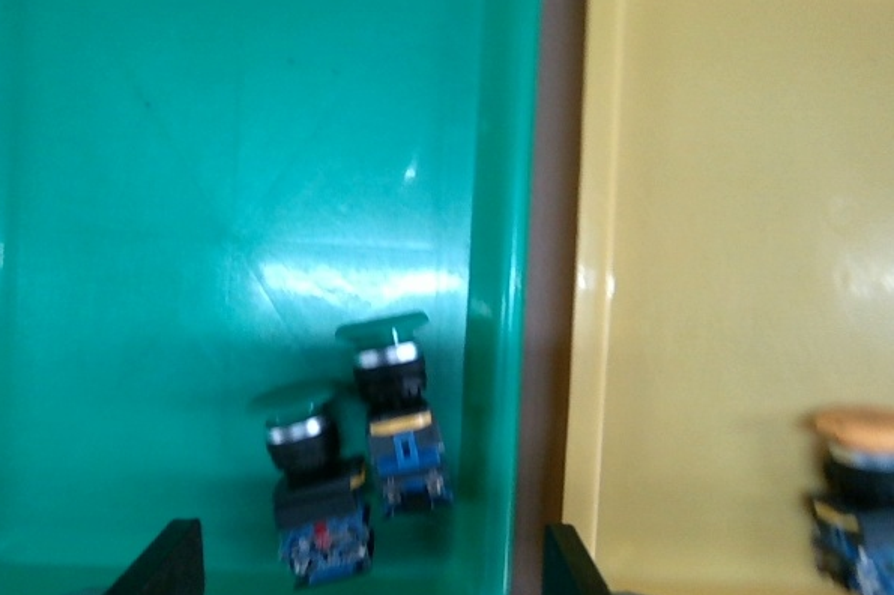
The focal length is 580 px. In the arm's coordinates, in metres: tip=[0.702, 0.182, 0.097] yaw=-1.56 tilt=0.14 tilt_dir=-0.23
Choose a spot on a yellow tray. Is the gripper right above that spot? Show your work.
Yellow tray: at (735, 305)
Spot straight below the gripper: (383, 481)
Offset right in the image ≈ 0.162 m
Offset up in the image ≈ 0.069 m
Image right, in the arm's axes = (cos(yaw), sin(yaw)) = (cos(-1.56), sin(-1.56)) = (0.011, -1.000)
Image up, in the arm's axes = (-sin(yaw), cos(yaw)) = (1.000, 0.011)
Move = offset right * image right + offset up * image up = 0.162 * (0.011, -1.000) + 0.069 * (1.000, 0.011) = (0.071, -0.161) m
New position = tip + move = (0.702, 0.182) + (0.071, -0.161) = (0.773, 0.021) m
Length of the move = sqrt(0.071^2 + (-0.161)^2) = 0.176 m
Lined up (within 0.02 m)? 0.176 >= 0.02, so no
